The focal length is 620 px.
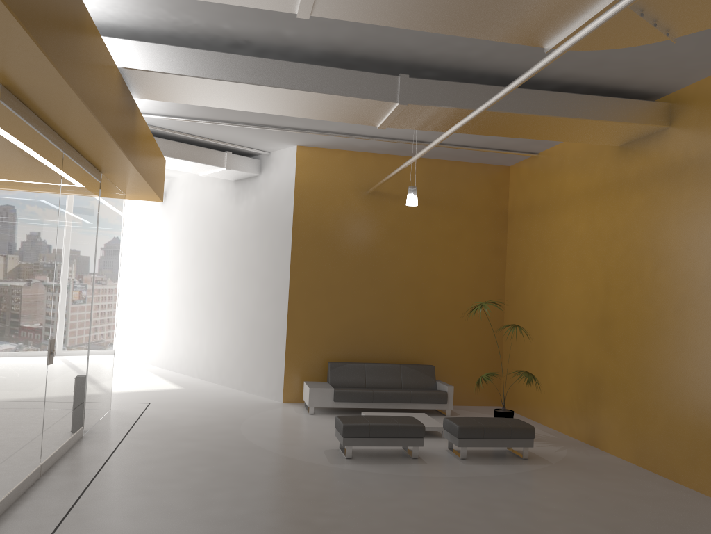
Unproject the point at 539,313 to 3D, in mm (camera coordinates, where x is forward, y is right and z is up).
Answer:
(10174, 3046, -763)

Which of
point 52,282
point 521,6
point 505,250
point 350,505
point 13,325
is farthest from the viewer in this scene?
point 505,250

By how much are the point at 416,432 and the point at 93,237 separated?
4593 millimetres

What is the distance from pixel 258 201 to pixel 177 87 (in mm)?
5116

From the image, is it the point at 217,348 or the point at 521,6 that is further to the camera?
the point at 217,348

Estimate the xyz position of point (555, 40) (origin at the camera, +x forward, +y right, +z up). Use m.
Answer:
(5.15, 1.67, 1.89)

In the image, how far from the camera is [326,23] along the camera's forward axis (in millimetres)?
5934

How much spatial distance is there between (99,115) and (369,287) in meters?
6.42

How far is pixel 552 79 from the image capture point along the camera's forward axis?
23.3ft

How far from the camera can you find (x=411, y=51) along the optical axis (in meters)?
6.51

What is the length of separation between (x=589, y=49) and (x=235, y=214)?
833cm

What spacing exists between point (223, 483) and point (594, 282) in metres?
5.69

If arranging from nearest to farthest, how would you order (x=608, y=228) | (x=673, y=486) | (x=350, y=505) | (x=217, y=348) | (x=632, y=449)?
(x=350, y=505) < (x=673, y=486) < (x=632, y=449) < (x=608, y=228) < (x=217, y=348)

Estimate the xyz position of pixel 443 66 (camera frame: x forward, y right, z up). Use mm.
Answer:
(6872, 980, 2236)

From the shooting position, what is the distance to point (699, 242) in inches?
266

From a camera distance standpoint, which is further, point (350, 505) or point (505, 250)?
point (505, 250)

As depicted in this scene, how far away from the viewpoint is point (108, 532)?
4.69m

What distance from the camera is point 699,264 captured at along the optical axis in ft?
22.1

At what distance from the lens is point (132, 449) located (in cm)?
712

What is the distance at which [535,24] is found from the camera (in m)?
4.88

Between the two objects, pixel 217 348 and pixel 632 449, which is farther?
pixel 217 348

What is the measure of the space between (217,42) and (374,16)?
7.70 ft

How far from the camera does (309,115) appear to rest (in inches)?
289
